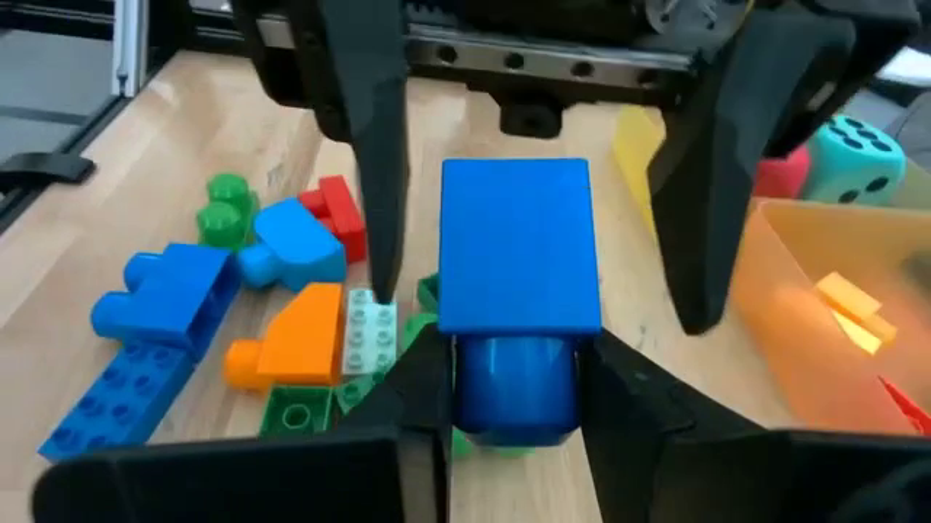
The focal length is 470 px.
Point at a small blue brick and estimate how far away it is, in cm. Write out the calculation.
Position in the image: (118, 413)
Edges: (92, 387), (150, 435)
Size in the image = sqrt((150 - 92)^2 + (435 - 387)^2) = 75 px
True size ≈ 3.7 cm
Depth = focal length * true size / size in the image = 470 * 3.7 / 75 = 23.2 cm
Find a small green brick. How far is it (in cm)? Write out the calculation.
Position in the image: (298, 404)
Edges: (265, 410), (328, 414)
Size in the image = sqrt((328 - 265)^2 + (414 - 410)^2) = 63 px
True size ≈ 3.1 cm
Depth = focal length * true size / size in the image = 470 * 3.1 / 63 = 23.1 cm
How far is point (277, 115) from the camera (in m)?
0.456
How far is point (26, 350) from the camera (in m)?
0.261
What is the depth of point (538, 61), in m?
0.140
